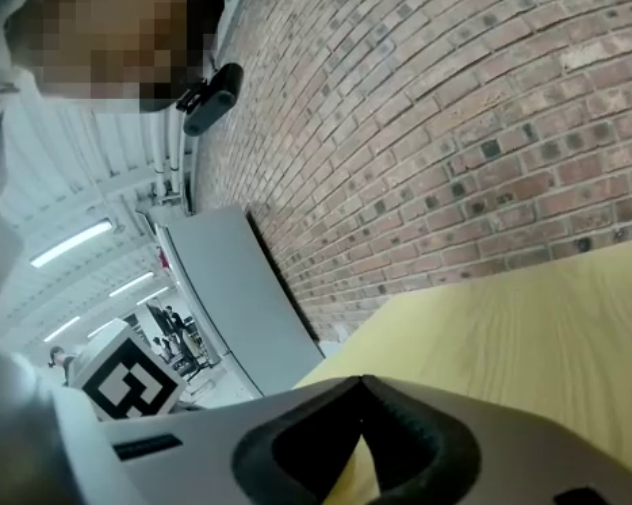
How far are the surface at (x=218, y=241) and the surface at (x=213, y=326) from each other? approximately 519 millimeters
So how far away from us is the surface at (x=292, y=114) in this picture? approximately 823 millimeters
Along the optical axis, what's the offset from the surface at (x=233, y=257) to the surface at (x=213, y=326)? approximately -188 millimeters
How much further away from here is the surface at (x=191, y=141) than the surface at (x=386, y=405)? approximately 2049 millimeters
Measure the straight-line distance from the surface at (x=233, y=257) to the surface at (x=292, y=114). approximately 893 millimeters
